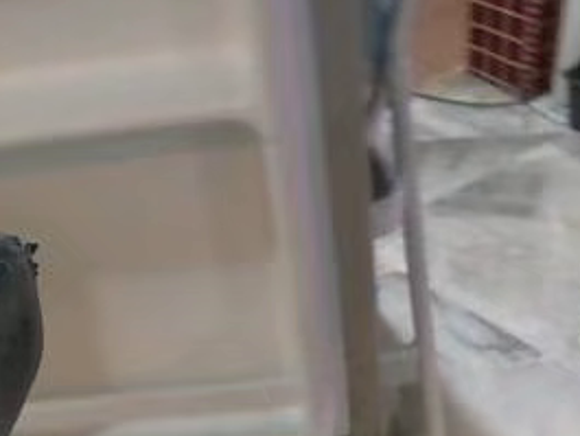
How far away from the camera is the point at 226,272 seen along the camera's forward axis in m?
0.627

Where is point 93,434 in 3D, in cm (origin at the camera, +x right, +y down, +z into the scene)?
(-15.3, 16.8, 68.4)

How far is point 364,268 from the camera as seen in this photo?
635 mm

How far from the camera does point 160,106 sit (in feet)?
1.741

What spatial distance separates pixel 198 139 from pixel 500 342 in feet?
2.515

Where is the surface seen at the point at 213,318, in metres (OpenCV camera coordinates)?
(-0.057, 0.075, 0.659)

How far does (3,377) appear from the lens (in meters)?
0.088

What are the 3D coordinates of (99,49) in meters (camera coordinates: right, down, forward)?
(-0.113, -0.099, 0.525)

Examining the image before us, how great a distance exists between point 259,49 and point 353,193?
14.2 cm

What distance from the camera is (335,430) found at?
707 millimetres

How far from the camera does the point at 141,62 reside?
1.738 ft

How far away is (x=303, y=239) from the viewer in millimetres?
580

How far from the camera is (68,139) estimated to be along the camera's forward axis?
0.535 m

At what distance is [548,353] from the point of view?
116.9cm
